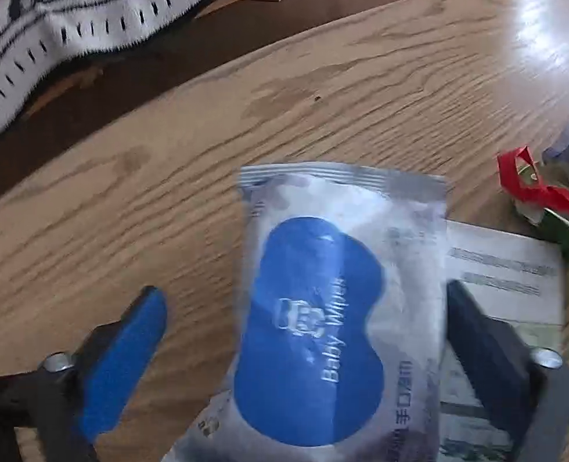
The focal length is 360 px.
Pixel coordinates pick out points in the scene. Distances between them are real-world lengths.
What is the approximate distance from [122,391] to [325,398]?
0.05m

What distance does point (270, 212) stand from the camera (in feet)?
0.40

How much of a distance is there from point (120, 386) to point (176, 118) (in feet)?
0.55

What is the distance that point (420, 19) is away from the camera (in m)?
0.22

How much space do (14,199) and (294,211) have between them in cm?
20.9

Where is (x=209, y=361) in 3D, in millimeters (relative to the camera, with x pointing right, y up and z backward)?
(-30, -53, -135)

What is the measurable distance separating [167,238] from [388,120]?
0.13 m

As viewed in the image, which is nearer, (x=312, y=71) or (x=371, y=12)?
(x=312, y=71)

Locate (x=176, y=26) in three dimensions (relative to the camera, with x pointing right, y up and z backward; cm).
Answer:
(-21.7, 39.0, -58.9)

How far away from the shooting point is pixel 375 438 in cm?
8.3

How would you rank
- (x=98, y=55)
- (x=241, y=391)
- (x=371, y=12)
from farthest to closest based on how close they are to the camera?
(x=98, y=55)
(x=371, y=12)
(x=241, y=391)

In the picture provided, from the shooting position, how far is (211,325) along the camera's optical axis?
0.14 m

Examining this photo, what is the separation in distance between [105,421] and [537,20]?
37.7 cm

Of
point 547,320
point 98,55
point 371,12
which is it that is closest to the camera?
point 547,320

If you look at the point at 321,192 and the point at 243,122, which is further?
the point at 243,122

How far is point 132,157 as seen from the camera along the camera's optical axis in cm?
19.4

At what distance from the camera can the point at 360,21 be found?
0.23 metres

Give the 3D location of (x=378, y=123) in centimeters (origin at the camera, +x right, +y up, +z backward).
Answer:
(5.0, 5.7, -17.8)

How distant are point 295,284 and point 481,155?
12.3cm

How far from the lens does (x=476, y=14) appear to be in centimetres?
22.1

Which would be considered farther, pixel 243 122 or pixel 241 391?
pixel 243 122

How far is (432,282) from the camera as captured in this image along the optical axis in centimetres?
10.6

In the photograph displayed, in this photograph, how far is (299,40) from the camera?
0.738ft
